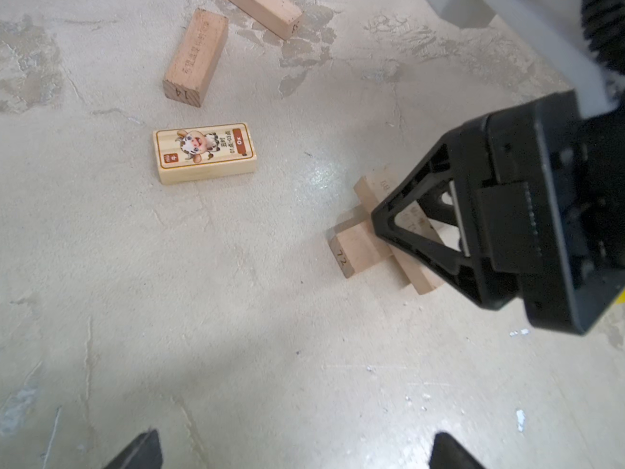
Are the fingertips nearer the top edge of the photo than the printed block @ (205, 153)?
no
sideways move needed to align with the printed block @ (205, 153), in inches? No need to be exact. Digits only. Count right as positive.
-2
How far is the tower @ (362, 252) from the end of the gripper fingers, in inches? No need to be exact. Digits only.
5
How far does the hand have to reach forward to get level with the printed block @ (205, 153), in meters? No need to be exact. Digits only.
0.14
